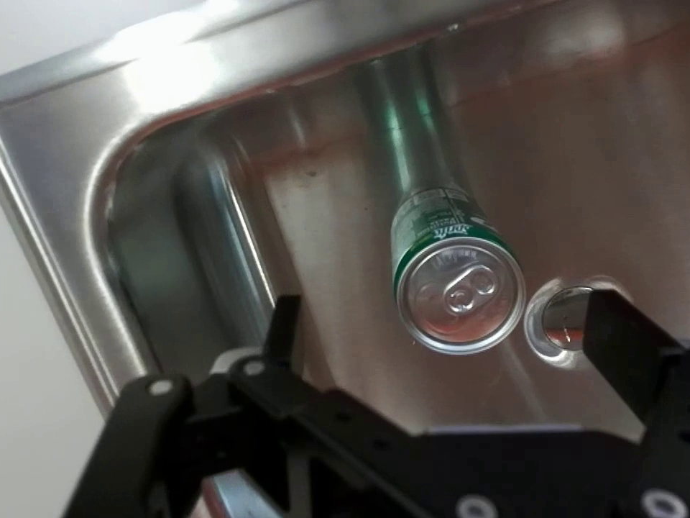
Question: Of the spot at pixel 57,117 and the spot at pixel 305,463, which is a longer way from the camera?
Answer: spot at pixel 57,117

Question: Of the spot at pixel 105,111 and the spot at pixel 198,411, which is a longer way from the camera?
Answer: spot at pixel 105,111

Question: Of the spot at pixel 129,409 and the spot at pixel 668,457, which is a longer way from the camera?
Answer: spot at pixel 129,409

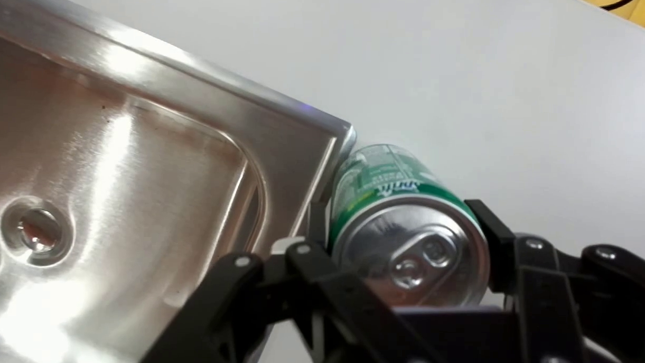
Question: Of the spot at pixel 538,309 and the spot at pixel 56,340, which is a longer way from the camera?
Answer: spot at pixel 56,340

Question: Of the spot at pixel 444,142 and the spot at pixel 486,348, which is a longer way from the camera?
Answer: spot at pixel 444,142

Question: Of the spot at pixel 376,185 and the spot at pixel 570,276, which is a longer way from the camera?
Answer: spot at pixel 376,185

